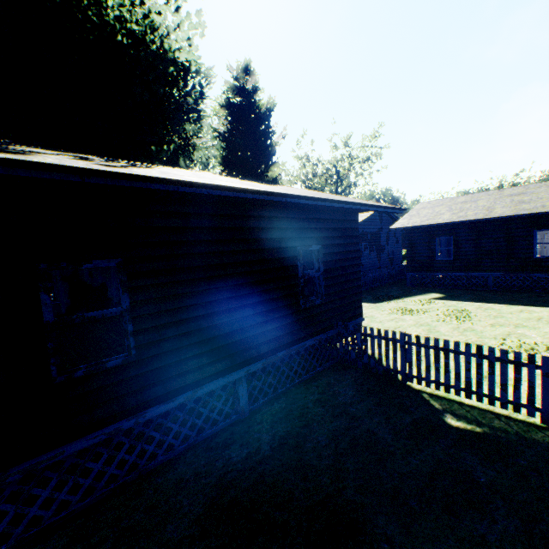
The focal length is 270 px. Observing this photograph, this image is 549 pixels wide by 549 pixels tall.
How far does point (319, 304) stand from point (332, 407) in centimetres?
265

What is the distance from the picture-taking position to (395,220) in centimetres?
2691

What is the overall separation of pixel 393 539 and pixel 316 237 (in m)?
5.93

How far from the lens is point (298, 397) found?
6504 mm

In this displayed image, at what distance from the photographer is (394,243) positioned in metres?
27.2

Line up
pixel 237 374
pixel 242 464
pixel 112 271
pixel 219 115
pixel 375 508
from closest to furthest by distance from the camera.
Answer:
pixel 375 508 → pixel 242 464 → pixel 237 374 → pixel 112 271 → pixel 219 115

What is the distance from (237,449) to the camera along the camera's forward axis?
4.92m

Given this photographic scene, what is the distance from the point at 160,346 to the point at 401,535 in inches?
164

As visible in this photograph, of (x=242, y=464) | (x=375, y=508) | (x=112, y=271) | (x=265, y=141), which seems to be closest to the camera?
(x=375, y=508)

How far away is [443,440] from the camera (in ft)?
15.7

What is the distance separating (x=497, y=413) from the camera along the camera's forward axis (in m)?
5.41

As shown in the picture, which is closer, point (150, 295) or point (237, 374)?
point (150, 295)

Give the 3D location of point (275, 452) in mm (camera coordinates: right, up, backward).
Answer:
(22, -3105, -4789)

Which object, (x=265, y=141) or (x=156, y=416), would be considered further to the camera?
(x=265, y=141)

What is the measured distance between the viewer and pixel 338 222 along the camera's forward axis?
26.9ft

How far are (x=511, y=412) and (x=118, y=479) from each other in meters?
7.20

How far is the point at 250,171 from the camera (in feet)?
58.9

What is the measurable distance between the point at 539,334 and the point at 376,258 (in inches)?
615

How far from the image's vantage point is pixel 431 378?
249 inches

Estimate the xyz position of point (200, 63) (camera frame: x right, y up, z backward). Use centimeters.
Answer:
(-450, 1278, -1666)

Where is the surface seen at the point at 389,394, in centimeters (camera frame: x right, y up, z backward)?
(265, -277, -636)

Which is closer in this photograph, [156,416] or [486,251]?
[156,416]

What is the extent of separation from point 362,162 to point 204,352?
4654cm
